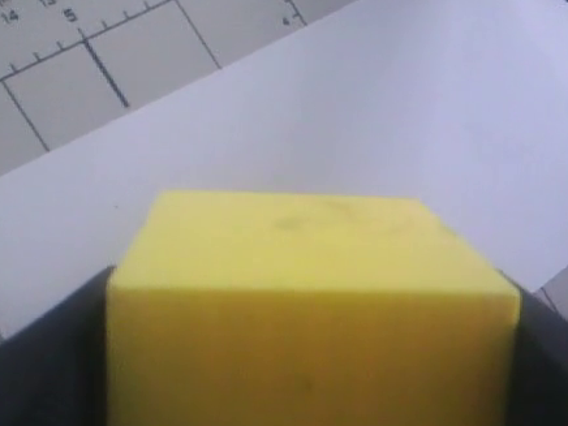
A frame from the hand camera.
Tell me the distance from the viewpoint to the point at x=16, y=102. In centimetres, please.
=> 16.4
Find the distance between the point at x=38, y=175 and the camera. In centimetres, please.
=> 16.3
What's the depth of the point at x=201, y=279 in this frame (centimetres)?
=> 9.4
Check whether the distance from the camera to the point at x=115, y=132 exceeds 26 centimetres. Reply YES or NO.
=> NO
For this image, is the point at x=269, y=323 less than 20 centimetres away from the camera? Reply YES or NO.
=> YES
